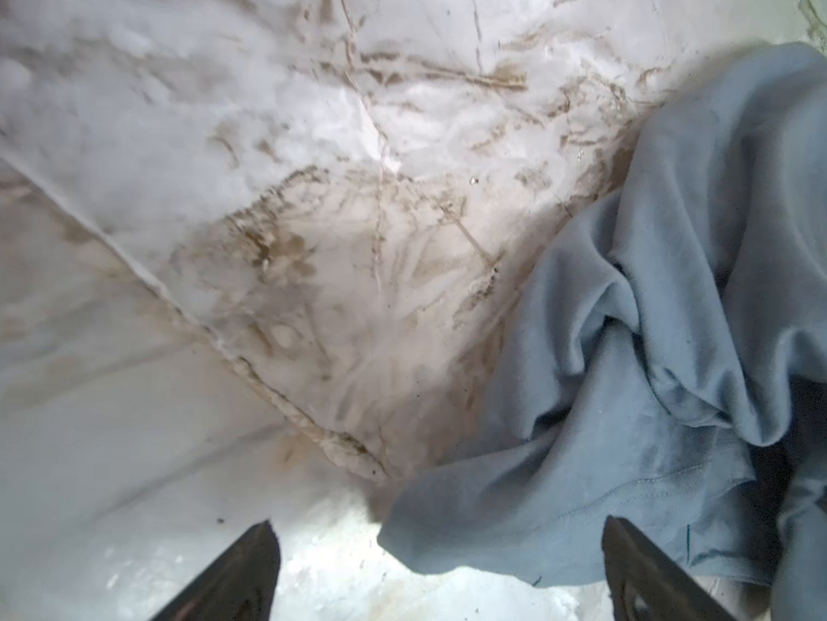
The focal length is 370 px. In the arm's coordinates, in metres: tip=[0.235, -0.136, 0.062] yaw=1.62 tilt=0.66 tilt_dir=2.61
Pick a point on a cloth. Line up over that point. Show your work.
Cloth: pixel (705, 383)
Spot straight below the gripper: (403, 503)
Gap right in the image ≈ 0.123 m
Gap up in the image ≈ 0.034 m
Image right, in the arm's axes = (cos(yaw), sin(yaw)) = (cos(1.62), sin(1.62)) = (-0.049, 0.999)
Image up, in the arm's axes = (-sin(yaw), cos(yaw)) = (-0.999, -0.049)
Move = gap right * image right + gap up * image up = 0.123 * (-0.049, 0.999) + 0.034 * (-0.999, -0.049) = (-0.040, 0.121) m
Target = tip + move = (0.235, -0.136) + (-0.040, 0.121) = (0.195, -0.015) m
Distance to move = sqrt((-0.040)^2 + 0.121^2) = 0.127 m
Lined up already (within 0.02 m)? 0.127 >= 0.02, so no
